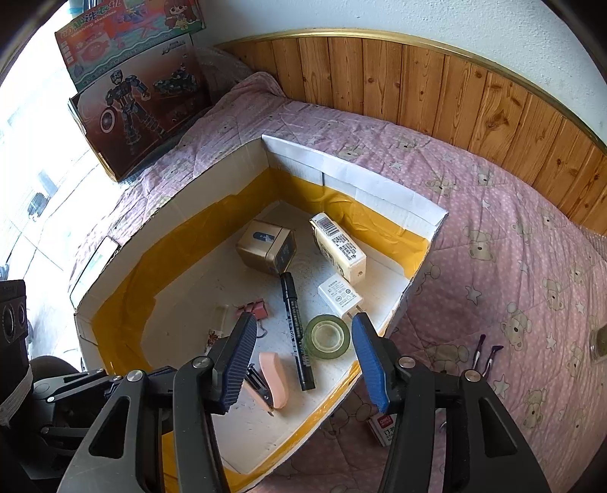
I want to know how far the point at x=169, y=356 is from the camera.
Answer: 23.7 centimetres, roughly.
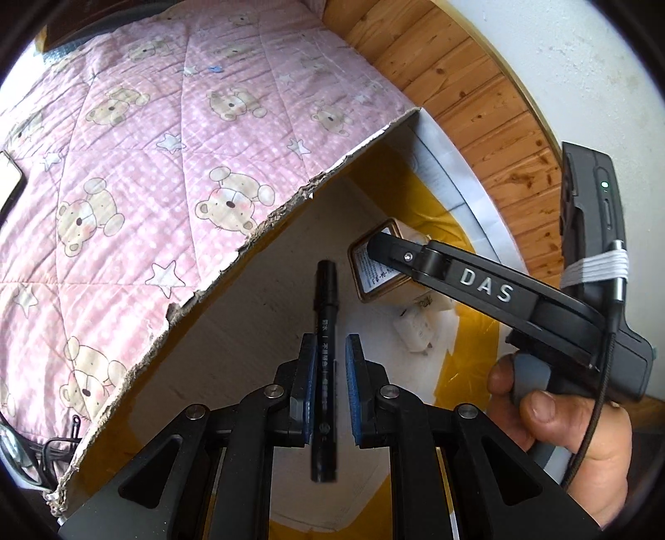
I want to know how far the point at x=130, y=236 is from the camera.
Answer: 14.2 centimetres, roughly.
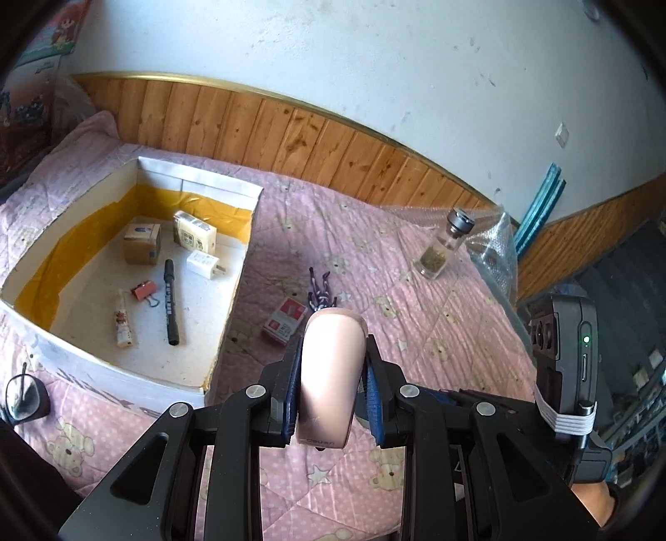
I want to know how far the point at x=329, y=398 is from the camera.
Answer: 8.5 centimetres, roughly.
